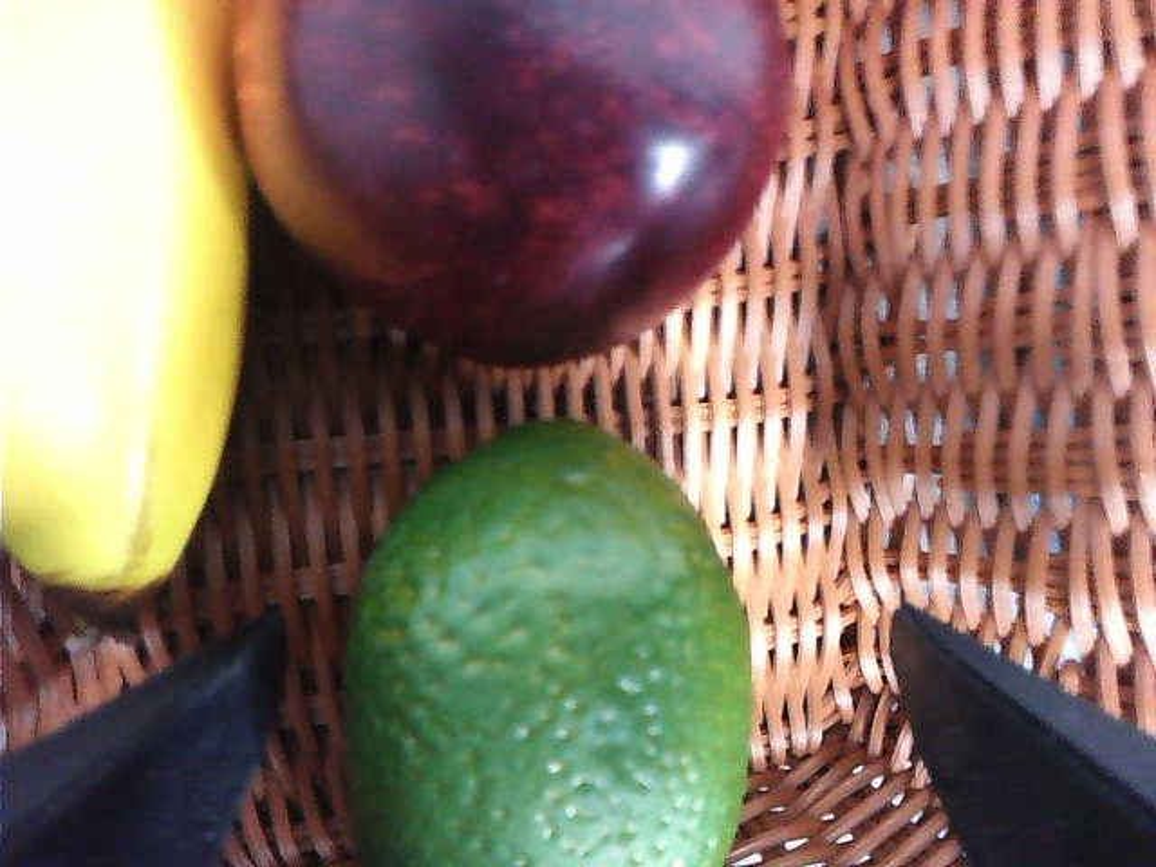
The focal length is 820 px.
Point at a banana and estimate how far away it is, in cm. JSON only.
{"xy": [109, 271], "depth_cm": 9.4}
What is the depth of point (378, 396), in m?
0.142
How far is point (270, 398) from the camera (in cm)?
13.8
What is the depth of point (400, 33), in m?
0.080
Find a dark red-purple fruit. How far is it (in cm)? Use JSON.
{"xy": [524, 163], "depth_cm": 8.3}
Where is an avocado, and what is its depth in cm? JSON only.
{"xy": [551, 660], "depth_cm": 9.8}
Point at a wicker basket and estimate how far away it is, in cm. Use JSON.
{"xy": [940, 362], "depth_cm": 13.6}
